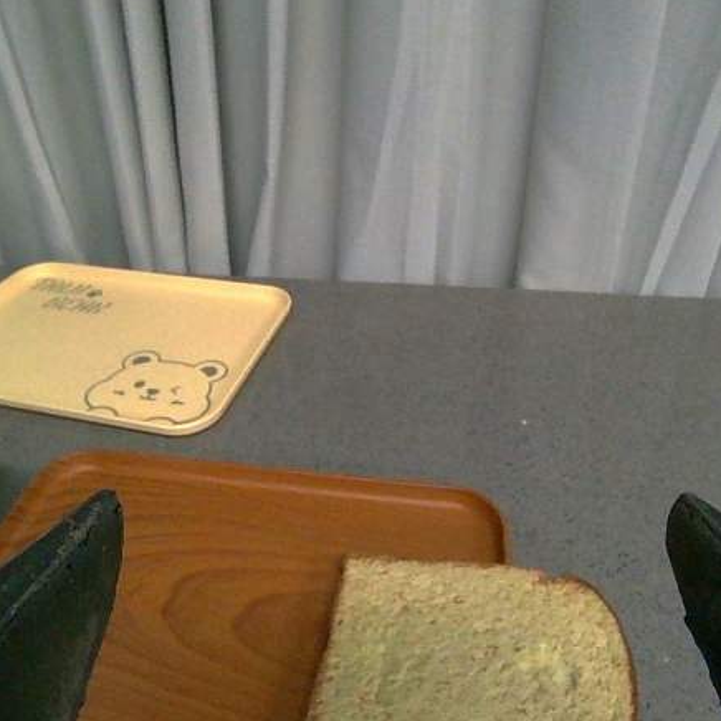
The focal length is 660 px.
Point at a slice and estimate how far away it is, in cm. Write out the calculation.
Location: (473, 655)
Endpoints: (323, 655), (630, 655)
Size in the image = 630 − 323 = 307 px
Real size ≈ 14.6 cm
Depth = focal length × real size ÷ size in the image = 660 × 14.6 ÷ 307 = 31.4 cm
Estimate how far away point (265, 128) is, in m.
0.617
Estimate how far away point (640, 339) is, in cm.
59.9
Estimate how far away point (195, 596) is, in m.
0.373
